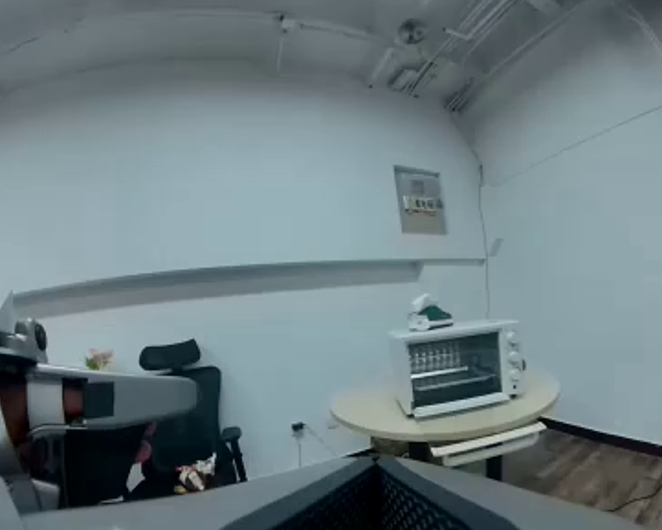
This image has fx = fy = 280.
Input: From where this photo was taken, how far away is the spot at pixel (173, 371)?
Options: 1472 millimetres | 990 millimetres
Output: 1472 millimetres
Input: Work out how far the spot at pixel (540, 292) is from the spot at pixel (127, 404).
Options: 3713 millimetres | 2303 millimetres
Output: 2303 millimetres
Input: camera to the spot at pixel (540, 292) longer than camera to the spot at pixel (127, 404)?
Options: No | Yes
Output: Yes
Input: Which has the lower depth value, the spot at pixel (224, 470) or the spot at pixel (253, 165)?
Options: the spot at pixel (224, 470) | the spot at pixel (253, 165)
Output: the spot at pixel (224, 470)
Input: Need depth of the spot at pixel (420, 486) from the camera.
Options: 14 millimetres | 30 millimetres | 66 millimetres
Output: 66 millimetres
